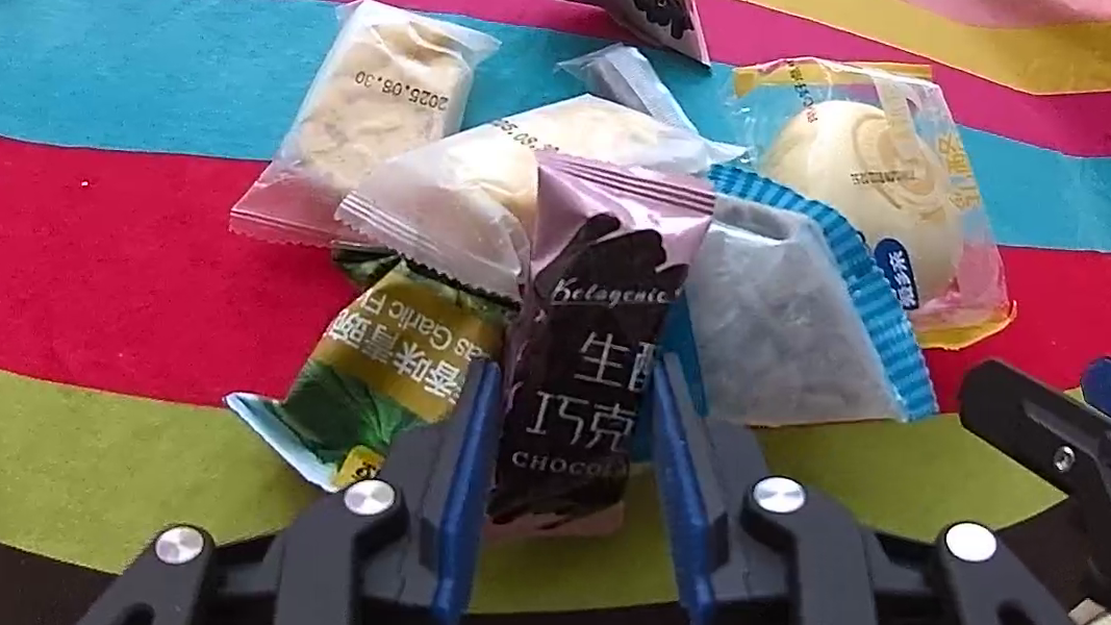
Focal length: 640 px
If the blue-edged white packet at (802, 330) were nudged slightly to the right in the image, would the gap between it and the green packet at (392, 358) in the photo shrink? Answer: No
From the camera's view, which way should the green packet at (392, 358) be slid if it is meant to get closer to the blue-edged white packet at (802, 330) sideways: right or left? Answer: Right
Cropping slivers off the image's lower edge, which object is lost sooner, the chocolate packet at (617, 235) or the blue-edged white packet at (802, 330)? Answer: The blue-edged white packet
